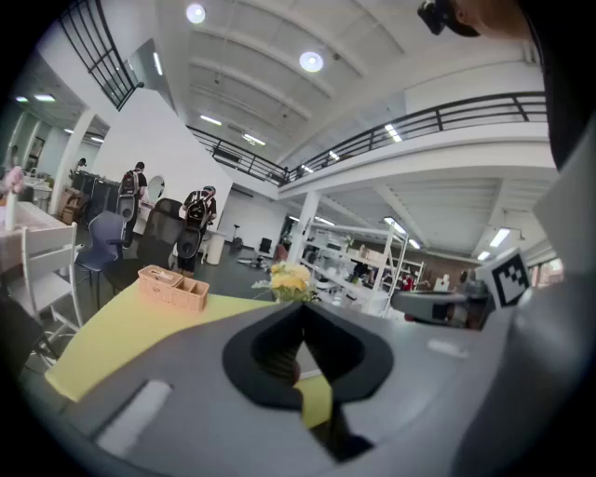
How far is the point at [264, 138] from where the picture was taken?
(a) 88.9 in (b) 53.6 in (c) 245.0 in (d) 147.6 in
c
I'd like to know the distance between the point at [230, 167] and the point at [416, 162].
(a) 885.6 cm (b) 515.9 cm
b
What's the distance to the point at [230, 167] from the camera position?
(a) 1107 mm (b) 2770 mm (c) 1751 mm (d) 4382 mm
d
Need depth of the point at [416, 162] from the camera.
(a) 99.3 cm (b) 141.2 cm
b
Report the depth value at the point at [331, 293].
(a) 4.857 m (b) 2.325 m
b
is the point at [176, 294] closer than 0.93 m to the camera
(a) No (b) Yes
b
